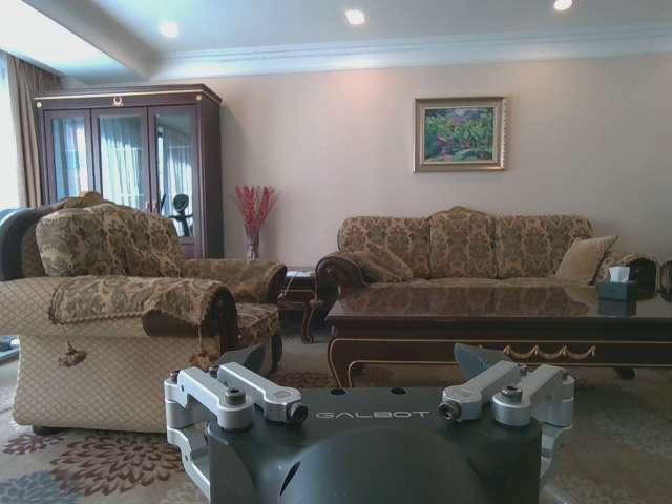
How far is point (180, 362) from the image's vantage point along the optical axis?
5.240ft

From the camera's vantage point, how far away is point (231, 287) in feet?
7.664

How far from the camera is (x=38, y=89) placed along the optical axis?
3638mm

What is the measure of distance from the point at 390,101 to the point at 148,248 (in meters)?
2.486

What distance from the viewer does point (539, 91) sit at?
138.96 inches

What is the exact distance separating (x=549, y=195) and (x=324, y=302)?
2.192 m

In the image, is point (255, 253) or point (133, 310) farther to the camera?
point (255, 253)

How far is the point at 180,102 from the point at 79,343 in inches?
95.56

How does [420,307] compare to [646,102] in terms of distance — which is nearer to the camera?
[420,307]

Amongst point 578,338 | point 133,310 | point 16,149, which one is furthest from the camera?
point 16,149

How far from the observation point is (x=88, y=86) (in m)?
3.957

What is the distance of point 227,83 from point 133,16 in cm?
88.0

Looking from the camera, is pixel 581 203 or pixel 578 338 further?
pixel 581 203

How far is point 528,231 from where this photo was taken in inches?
130.14

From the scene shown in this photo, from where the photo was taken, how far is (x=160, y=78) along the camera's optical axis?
3.829 m

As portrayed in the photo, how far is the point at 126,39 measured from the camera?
11.413 ft

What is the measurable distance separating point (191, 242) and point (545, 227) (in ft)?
9.569

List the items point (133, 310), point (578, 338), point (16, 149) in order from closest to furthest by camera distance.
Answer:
1. point (133, 310)
2. point (578, 338)
3. point (16, 149)

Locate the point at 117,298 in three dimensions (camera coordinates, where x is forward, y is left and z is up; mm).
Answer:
(1465, 785, -145)

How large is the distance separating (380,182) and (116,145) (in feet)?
7.604

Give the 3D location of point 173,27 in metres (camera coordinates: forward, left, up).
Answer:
(3.325, 1.328, 1.866)

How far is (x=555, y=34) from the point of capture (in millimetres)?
3468

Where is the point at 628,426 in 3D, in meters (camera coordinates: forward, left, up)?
(1.741, -1.233, -0.716)
